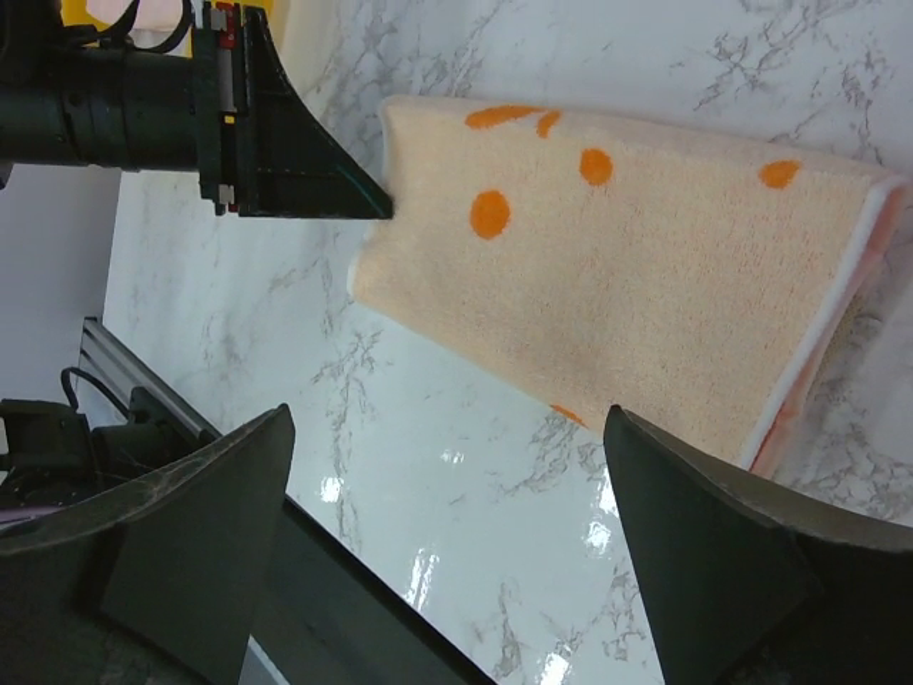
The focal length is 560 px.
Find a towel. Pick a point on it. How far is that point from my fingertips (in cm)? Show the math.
Where the fingertips would meet: at (446, 422), depth ≈ 14.9 cm
Towel: at (664, 271), depth ≈ 22.3 cm
Forward = object depth - fingertip depth = 22.3 - 14.9 = 7.4 cm
Right of the fingertips ≈ 8.6 cm
Down from the fingertips ≈ -5.0 cm
Total distance = sqrt(forward^2 + right^2 + down^2) = sqrt(7.4^2 + 8.6^2 + (-5.0)^2) = 12.4 cm
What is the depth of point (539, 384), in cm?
25.9
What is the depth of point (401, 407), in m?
0.35
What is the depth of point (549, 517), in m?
0.28
